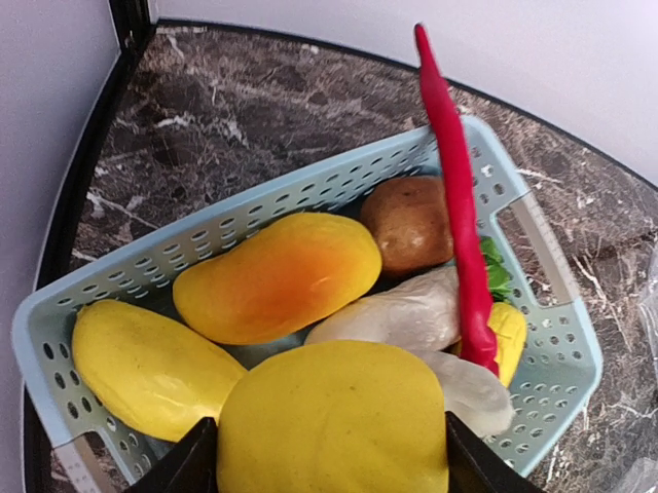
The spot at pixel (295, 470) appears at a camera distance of 68 millimetres.
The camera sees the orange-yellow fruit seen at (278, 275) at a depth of 176 millimetres.
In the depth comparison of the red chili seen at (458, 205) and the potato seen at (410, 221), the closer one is the red chili.
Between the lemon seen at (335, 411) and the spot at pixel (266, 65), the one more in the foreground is the lemon seen at (335, 411).
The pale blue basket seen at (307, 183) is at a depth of 172 millimetres.
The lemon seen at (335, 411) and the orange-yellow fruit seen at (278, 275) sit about 106 millimetres from each other.
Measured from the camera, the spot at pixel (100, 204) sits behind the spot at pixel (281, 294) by 41 millimetres.
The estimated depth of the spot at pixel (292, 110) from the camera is 274 millimetres.
